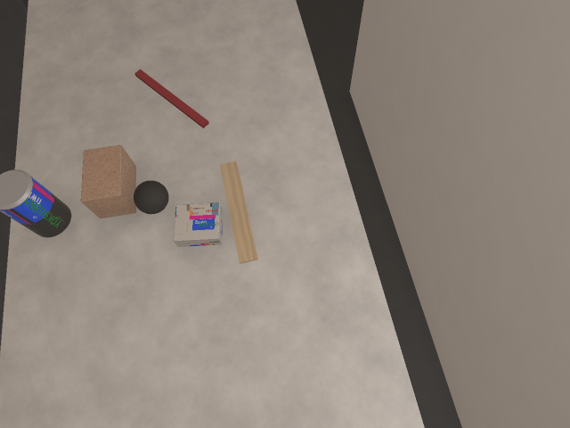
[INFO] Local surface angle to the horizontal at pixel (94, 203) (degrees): 89
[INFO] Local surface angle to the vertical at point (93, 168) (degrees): 90
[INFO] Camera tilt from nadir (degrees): 24
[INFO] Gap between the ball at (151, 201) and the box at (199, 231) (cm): 2
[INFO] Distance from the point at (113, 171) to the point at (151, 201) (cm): 8
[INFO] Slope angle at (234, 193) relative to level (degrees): 0
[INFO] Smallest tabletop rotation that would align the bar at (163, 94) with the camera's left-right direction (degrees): 41
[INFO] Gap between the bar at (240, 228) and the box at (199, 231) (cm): 1
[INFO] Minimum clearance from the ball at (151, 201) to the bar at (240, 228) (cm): 9
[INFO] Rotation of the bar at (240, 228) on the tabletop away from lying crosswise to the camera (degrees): 77
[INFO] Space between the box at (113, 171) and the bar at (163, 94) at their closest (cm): 14
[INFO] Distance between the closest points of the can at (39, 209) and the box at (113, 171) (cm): 5
